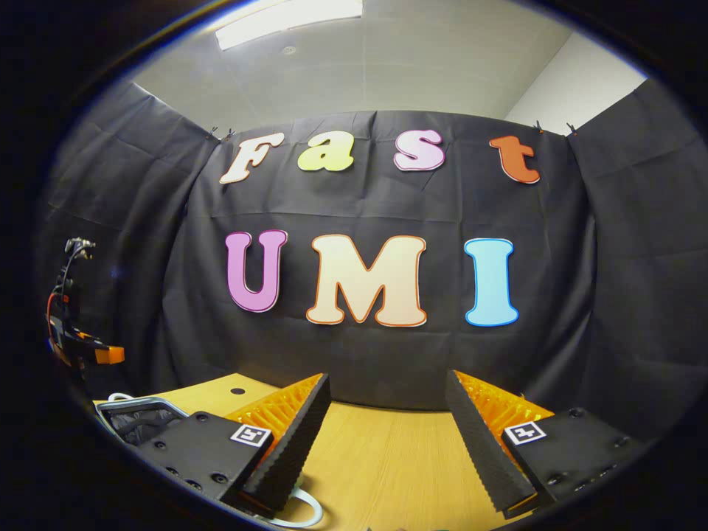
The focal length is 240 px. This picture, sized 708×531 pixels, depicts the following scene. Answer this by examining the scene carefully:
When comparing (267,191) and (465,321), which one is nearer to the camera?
(465,321)

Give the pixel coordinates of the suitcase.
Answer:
[139,416]

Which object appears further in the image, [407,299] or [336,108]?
[336,108]

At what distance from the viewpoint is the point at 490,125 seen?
74.2cm

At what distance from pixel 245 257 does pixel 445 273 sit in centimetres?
69.0

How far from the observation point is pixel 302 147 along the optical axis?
90.1cm

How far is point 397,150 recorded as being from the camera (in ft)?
2.666

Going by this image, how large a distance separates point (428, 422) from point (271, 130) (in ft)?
5.080

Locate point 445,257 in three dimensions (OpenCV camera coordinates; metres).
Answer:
(0.282, -0.028, 0.689)

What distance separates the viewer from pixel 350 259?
2.404 feet

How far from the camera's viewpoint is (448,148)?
2.510 ft

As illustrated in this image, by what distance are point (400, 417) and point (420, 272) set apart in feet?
1.738

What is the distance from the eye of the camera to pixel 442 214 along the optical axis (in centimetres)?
72.4

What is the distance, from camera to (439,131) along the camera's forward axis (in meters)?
0.790

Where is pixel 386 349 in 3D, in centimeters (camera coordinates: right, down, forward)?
(9.1, 28.9, 66.6)

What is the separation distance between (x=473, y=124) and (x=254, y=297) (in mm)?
1181

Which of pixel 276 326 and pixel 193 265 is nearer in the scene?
pixel 276 326

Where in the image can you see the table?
(390, 458)

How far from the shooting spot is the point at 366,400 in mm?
653
